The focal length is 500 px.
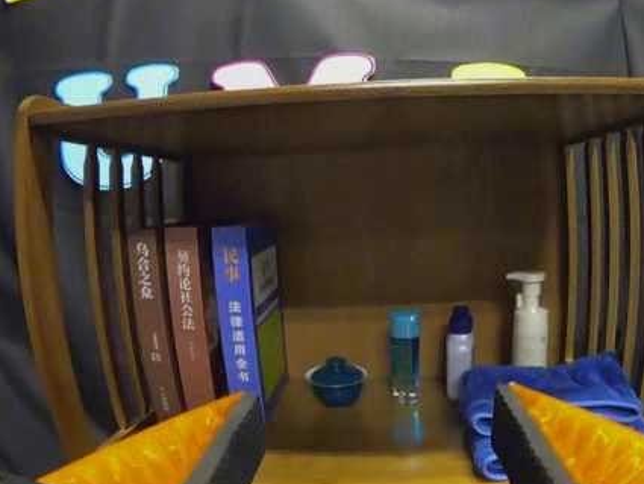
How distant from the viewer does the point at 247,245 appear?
52.8 cm

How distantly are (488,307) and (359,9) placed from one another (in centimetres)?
80.3

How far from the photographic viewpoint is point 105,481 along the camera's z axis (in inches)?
3.61

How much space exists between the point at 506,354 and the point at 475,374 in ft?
0.64

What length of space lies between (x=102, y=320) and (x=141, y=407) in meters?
0.14

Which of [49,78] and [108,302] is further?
[49,78]

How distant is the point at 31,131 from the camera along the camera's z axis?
35.3cm

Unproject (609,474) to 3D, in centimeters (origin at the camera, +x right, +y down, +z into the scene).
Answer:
(6.1, 6.2, 8.6)

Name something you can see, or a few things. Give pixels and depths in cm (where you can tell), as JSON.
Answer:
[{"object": "blue lidded bowl", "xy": [335, 381], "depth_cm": 58.2}, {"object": "folded blue towel", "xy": [558, 387]}, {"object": "wooden cabinet", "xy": [375, 135]}, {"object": "small white bottle", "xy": [459, 349], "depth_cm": 57.6}, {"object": "countertop", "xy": [362, 471], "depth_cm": 44.0}, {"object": "white pump bottle", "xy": [529, 322], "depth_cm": 56.7}]

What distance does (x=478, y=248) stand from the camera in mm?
661

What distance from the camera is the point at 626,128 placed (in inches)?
17.47

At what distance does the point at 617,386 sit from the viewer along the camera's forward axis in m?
0.42

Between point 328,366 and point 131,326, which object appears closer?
point 131,326

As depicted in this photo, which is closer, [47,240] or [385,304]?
[47,240]

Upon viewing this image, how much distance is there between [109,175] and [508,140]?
47.6 cm

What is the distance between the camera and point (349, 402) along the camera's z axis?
59.5cm

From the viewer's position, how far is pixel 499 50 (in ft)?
3.21

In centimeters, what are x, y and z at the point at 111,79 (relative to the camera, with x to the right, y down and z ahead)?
(-50.7, -41.8, 103.8)
